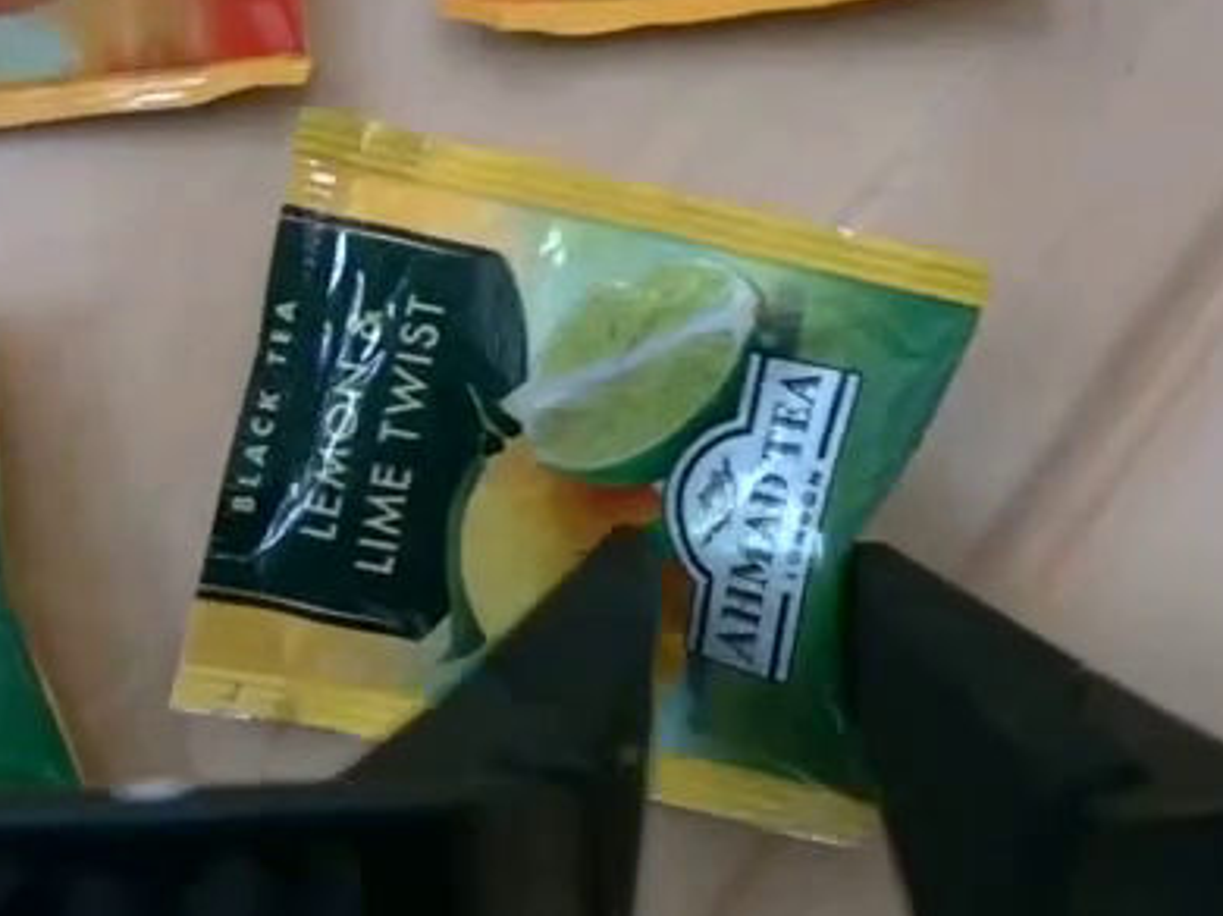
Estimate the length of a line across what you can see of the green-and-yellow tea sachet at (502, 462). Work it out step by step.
Physical size ≈ 6.2 cm
Edges: (242, 408), (853, 537)
Size in the image = √((853 − 242)² + (537 − 408)²) = 624 px
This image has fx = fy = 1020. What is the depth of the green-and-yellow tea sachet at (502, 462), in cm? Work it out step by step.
Depth = focal length × physical size / size in the image = 1020 × 6.2 / 624 = 10.1 cm
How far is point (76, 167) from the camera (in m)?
0.110
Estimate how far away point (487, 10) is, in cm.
10.6
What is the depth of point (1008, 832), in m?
0.067
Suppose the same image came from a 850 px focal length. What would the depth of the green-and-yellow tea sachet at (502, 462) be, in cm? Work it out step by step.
Depth = focal length × physical size / size in the image = 850 × 6.2 / 624 = 8.4 cm
